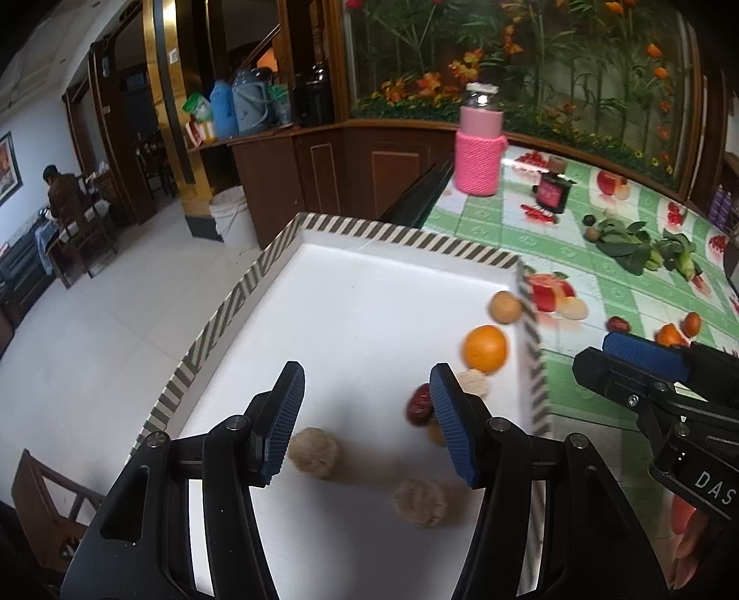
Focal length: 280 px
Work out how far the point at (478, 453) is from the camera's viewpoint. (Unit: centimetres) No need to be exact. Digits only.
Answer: 7
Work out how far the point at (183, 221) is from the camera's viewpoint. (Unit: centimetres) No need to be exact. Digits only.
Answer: 227
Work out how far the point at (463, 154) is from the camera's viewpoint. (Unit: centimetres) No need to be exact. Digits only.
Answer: 39
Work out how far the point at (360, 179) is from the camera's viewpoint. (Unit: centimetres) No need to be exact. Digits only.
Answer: 136
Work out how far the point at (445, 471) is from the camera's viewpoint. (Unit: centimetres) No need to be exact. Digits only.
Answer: 14
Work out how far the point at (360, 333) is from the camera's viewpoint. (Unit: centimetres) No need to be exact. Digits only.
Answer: 22
